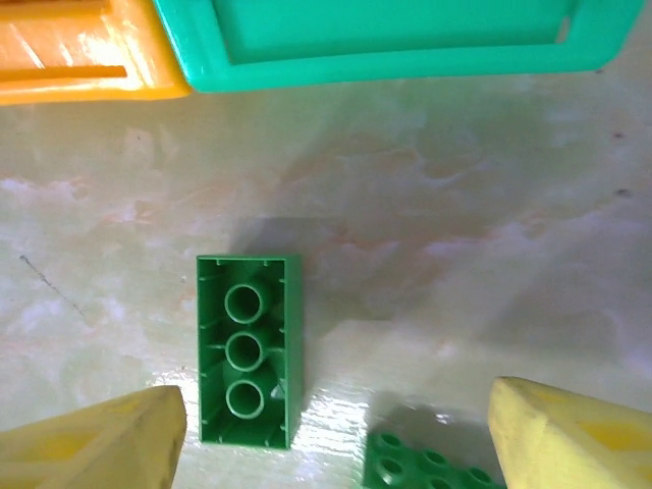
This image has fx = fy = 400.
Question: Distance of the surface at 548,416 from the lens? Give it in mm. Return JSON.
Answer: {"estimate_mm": 70}

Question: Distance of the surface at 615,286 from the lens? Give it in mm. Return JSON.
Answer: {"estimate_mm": 134}

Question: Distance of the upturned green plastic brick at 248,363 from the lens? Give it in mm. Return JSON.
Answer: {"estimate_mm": 132}

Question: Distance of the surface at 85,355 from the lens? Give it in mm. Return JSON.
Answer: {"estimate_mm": 164}

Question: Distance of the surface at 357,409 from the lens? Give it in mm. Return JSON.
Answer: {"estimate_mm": 148}

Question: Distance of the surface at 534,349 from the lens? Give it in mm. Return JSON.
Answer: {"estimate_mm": 138}

